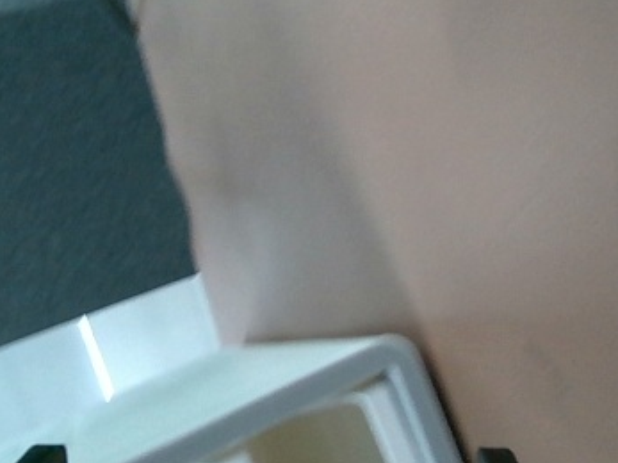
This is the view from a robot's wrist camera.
(1) Please compute the straight-line distance between point [590, 86] and point [202, 380]. Use inches.
Solution: 11.8
(2) Along the camera's depth axis, how much farther is point [241, 360] than point [590, 86] (inches)?
Solution: 10.7
(3) Any idea how far point [524, 52] is from point [305, 387] (inches)?
Solution: 6.0
(4) Looking at this photo, what's the depth of point [202, 380] (inches)?
Solution: 15.9
(5) Depth to point [524, 52], please. Use inches.
Solution: 7.1
